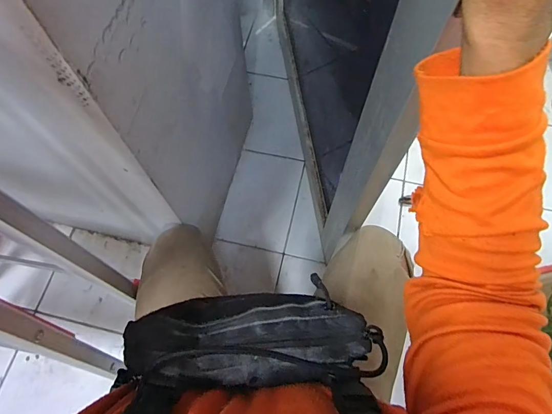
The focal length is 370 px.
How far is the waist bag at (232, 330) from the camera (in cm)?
35.9
